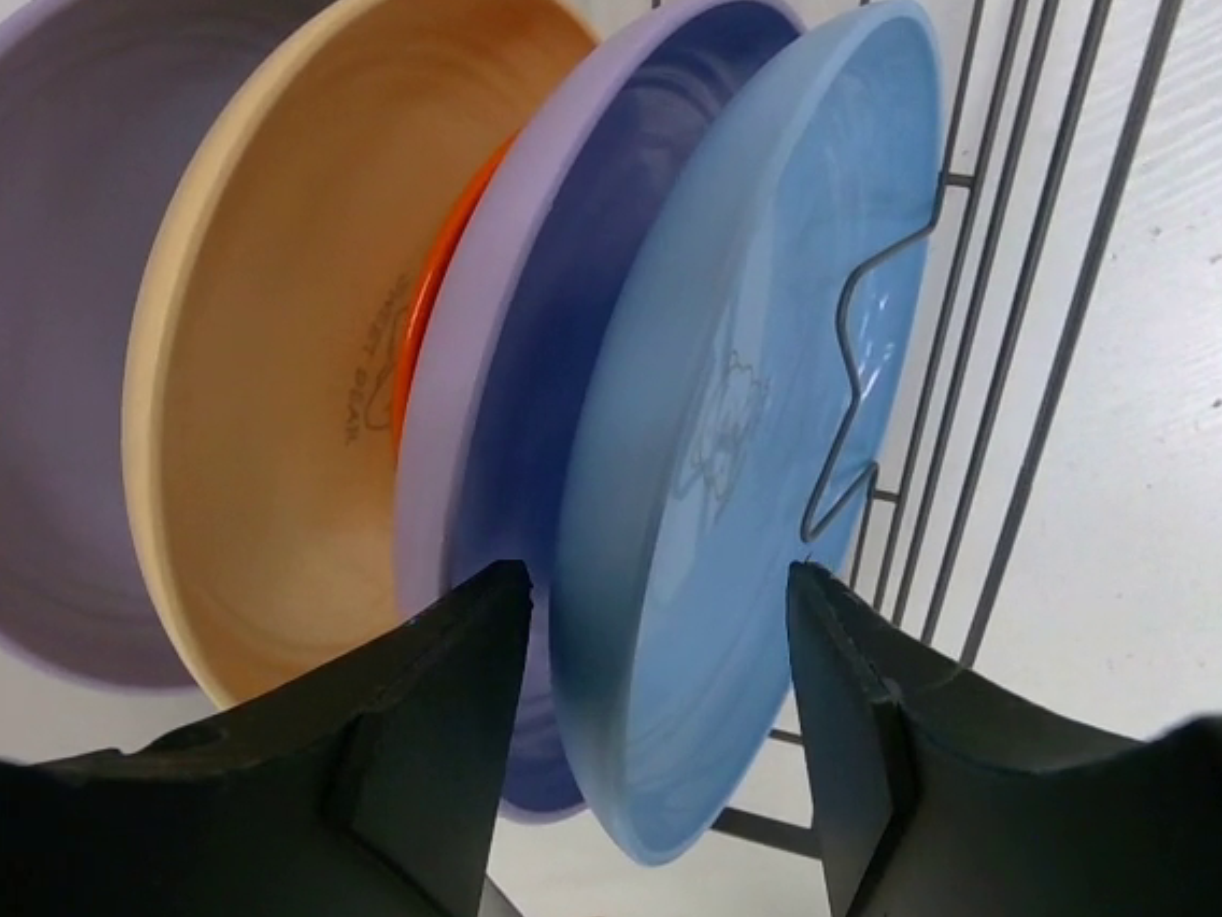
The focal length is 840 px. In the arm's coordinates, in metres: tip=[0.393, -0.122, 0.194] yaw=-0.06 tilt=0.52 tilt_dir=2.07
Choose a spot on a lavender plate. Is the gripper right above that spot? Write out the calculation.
Lavender plate: at (115, 69)
Where the gripper would land: (650, 577)
Error right in the image ~ -0.132 m
Error up in the image ~ 0.083 m
Image right, in the arm's axes = (cos(yaw), sin(yaw)) = (cos(-0.06), sin(-0.06)) = (0.998, -0.060)
Image up, in the arm's axes = (-sin(yaw), cos(yaw)) = (0.060, 0.998)
Move = error right * image right + error up * image up = -0.132 * (0.998, -0.060) + 0.083 * (0.060, 0.998) = (-0.127, 0.091) m
Target = tip + move = (0.393, -0.122) + (-0.127, 0.091) = (0.266, -0.031) m
Length of the move = sqrt((-0.127)**2 + 0.091**2) = 0.156 m
Lined up (within 0.02 m)? 0.156 >= 0.02, so no
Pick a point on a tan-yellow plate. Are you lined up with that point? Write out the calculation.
Tan-yellow plate: at (321, 184)
Where the gripper would land: (650, 577)
Error right in the image ~ -0.078 m
Error up in the image ~ 0.061 m
Image right, in the arm's axes = (cos(yaw), sin(yaw)) = (cos(-0.06), sin(-0.06)) = (0.998, -0.060)
Image up, in the arm's axes = (-sin(yaw), cos(yaw)) = (0.060, 0.998)
Move = error right * image right + error up * image up = -0.078 * (0.998, -0.060) + 0.061 * (0.060, 0.998) = (-0.074, 0.066) m
Target = tip + move = (0.393, -0.122) + (-0.074, 0.066) = (0.319, -0.056) m
Length of the move = sqrt((-0.074)**2 + 0.066**2) = 0.099 m
Lined up (within 0.02 m)? 0.099 >= 0.02, so no
